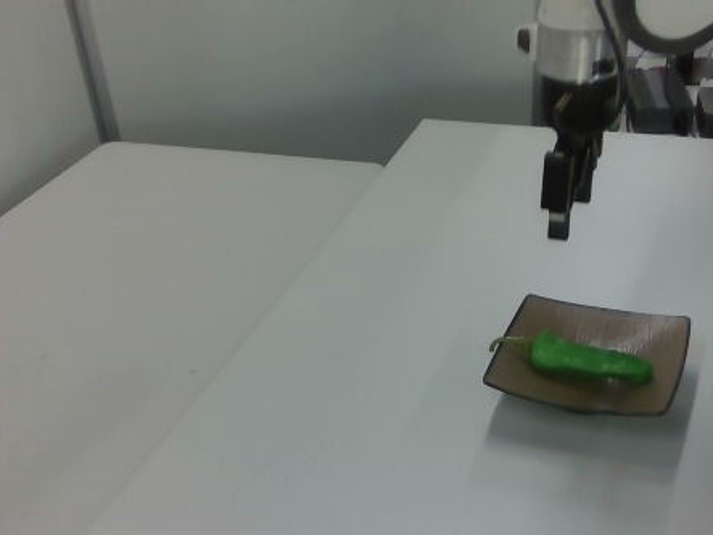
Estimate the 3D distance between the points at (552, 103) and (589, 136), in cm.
7.4
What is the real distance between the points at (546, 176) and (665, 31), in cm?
20.5
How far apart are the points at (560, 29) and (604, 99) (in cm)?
8.4
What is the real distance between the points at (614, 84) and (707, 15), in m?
0.172
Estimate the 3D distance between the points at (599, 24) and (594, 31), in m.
0.007
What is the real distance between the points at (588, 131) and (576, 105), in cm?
3.0
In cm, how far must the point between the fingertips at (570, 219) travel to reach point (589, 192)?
4.7
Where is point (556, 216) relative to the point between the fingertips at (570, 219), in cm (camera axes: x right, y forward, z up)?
-2.7, -5.6, -0.6
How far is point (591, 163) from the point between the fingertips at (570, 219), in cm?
6.4
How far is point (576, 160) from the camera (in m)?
1.007
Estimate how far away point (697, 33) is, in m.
0.815
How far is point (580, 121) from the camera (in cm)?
97.9
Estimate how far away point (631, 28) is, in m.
0.836
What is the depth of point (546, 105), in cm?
99.3
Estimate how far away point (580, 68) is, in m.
0.941
